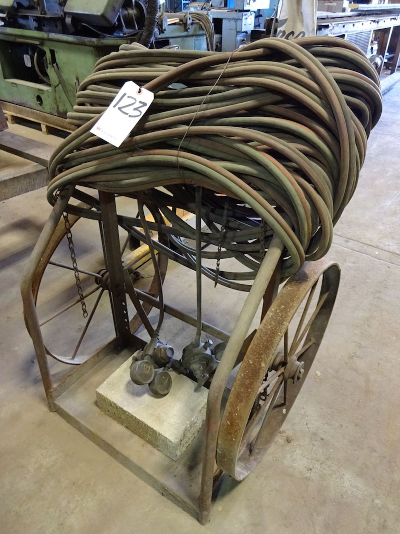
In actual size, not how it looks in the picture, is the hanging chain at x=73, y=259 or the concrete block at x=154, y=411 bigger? the hanging chain
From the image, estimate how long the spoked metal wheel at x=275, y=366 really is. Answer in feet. 1.9 ft
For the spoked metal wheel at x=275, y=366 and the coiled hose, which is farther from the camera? the spoked metal wheel
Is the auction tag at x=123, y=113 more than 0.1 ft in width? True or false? true
